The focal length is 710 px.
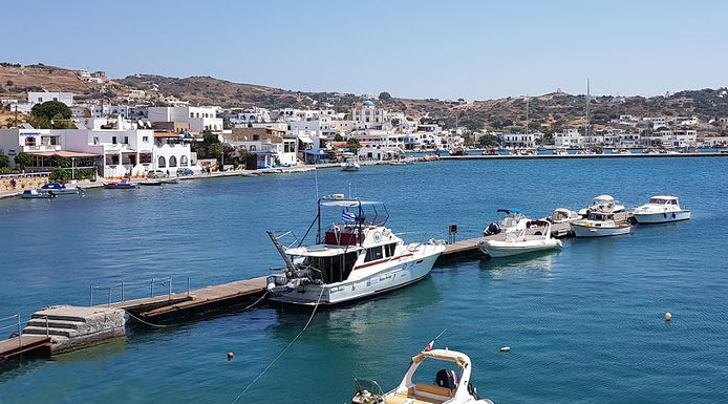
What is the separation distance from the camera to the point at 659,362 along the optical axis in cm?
2019

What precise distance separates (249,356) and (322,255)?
228 inches

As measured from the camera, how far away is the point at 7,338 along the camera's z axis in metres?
22.4

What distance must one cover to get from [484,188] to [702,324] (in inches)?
2211

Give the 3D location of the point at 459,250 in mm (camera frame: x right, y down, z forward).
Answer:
(4887, 2458, 36133)

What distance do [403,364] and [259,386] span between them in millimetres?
4175

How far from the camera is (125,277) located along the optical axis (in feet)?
103

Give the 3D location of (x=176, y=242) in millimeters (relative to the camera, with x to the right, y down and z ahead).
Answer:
(-10824, 2367, 41109)

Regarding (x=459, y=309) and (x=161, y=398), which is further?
(x=459, y=309)

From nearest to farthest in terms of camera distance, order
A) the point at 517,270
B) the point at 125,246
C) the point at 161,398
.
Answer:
the point at 161,398, the point at 517,270, the point at 125,246

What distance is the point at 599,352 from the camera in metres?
21.1

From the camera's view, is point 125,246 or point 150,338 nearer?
point 150,338

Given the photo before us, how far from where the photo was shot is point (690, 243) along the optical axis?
133 ft

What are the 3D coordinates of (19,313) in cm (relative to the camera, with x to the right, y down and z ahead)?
(-1233, 398, 2546)

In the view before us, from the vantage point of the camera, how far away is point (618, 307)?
26299 millimetres

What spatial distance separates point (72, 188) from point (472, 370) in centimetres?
5964

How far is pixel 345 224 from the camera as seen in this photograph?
2844cm

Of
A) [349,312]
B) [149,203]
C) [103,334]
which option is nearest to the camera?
[103,334]

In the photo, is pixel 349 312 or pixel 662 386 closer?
pixel 662 386

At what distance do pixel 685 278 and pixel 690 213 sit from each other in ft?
81.7

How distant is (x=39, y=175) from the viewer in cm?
7403

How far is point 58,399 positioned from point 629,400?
47.1ft

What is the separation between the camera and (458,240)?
42161 mm
